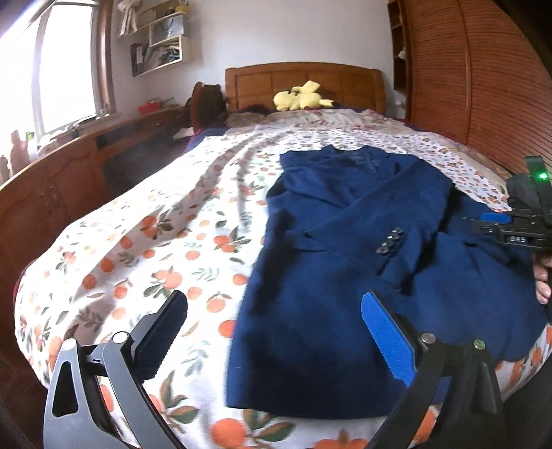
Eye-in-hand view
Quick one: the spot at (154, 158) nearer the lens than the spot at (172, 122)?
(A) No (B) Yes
B
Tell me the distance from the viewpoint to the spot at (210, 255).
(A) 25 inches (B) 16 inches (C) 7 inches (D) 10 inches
D
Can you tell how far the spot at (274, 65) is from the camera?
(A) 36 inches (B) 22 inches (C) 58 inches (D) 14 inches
C
